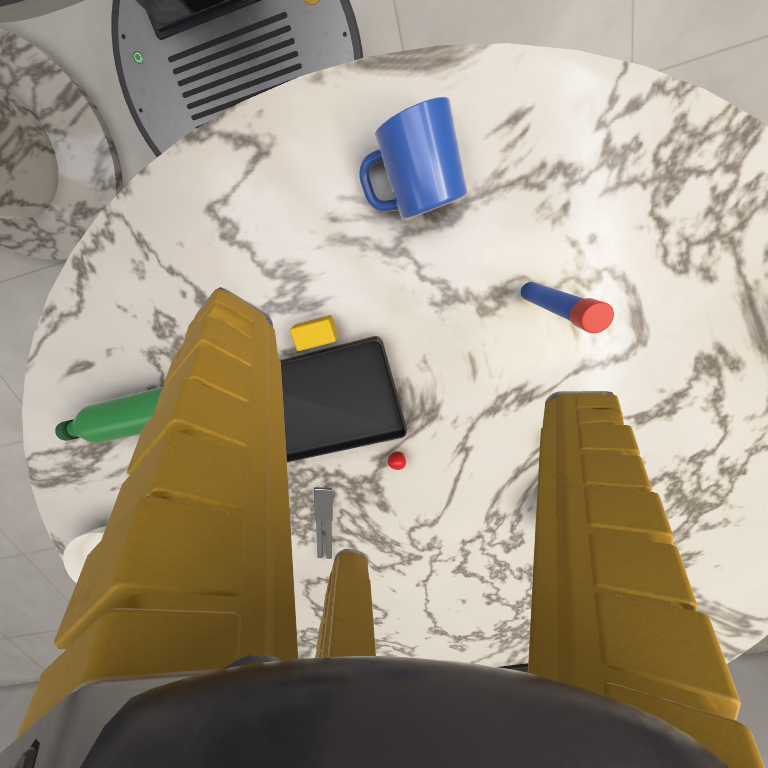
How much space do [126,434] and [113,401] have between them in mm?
47

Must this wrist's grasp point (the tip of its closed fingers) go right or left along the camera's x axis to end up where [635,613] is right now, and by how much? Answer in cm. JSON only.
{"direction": "right", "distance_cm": 3.8}

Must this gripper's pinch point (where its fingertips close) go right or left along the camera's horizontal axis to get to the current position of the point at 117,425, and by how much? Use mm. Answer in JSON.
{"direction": "left", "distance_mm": 349}

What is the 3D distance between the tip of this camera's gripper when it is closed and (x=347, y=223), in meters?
0.33

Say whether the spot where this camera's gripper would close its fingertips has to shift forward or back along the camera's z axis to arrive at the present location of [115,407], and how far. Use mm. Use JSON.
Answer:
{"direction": "forward", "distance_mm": 307}

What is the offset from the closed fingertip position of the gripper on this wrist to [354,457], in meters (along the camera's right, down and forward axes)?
(-0.047, 0.090, 0.385)

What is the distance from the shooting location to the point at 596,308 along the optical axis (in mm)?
273

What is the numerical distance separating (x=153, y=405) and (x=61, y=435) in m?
0.16

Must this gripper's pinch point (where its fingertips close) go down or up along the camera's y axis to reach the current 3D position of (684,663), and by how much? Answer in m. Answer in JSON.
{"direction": "down", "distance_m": 0.016}

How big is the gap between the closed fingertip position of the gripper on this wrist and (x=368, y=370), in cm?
32.7

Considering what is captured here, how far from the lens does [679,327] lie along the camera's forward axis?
1.403ft

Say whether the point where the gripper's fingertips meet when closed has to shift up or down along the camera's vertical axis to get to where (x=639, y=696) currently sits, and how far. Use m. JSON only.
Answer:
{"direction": "down", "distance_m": 0.019}

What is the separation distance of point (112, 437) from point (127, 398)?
0.06 metres

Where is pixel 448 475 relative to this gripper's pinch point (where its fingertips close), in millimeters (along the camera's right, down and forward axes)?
(99, 120, 394)

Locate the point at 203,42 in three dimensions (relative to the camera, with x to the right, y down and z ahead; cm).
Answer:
(-39.9, -75.4, 74.5)

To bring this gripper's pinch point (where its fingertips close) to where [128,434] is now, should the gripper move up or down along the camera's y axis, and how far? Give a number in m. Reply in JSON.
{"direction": "down", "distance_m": 0.045}

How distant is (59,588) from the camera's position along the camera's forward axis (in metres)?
1.88

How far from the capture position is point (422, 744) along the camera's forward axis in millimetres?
22

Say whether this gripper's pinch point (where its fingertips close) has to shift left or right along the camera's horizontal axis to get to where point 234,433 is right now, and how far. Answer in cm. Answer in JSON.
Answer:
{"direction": "left", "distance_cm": 3.0}

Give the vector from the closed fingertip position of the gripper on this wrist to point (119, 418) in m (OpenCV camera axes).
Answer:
(-0.344, 0.022, 0.303)
